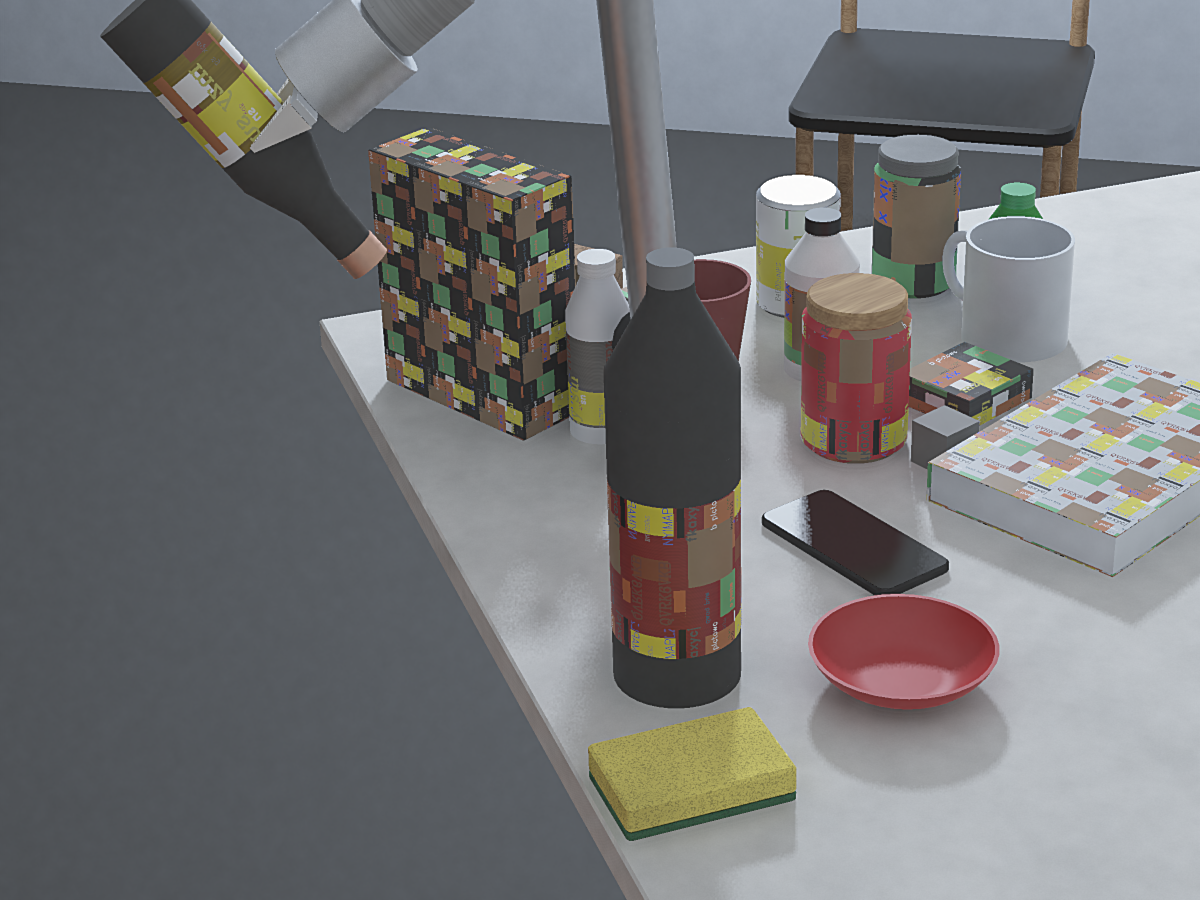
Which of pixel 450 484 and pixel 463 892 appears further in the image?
pixel 463 892

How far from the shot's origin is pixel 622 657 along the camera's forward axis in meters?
1.602

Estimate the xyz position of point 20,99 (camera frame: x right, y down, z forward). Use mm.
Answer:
(-1255, -759, 5161)

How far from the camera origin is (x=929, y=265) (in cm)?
212.8

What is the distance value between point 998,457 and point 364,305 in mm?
2488

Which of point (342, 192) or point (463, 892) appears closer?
point (463, 892)

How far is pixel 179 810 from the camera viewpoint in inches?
114.99

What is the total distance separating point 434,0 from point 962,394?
60.7 centimetres

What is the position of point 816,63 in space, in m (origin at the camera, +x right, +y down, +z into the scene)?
(0.351, -0.626, 3.859)

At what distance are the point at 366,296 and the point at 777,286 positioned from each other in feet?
7.188

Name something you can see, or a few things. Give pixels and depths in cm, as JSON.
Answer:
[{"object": "sponge", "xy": [691, 773], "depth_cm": 149.1}, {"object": "block", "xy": [939, 433], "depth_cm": 184.9}]

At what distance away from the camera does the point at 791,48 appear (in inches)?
186.50

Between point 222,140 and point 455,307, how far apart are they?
1.333ft

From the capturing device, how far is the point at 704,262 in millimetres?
2020

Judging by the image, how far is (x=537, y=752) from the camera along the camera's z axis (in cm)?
300.4

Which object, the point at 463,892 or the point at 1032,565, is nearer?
the point at 1032,565

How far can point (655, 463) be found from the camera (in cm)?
151.0

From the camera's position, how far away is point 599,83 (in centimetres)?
488.3
